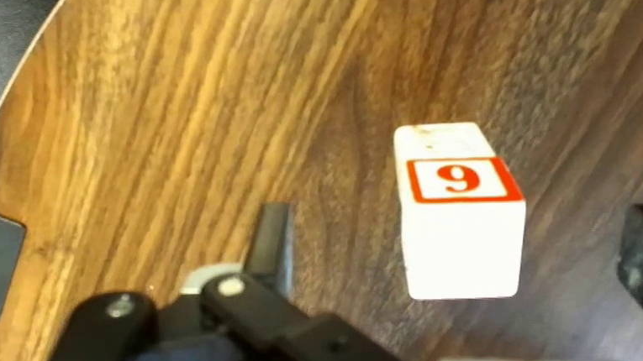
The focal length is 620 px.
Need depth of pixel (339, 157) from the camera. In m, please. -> 0.221 m or so.
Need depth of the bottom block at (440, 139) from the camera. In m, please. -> 0.200 m or so.
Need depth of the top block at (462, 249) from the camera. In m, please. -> 0.167 m or so.
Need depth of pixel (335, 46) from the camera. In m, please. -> 0.203 m or so.
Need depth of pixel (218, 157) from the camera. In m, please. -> 0.222 m or so.
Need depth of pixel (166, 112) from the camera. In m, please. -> 0.215 m or so.
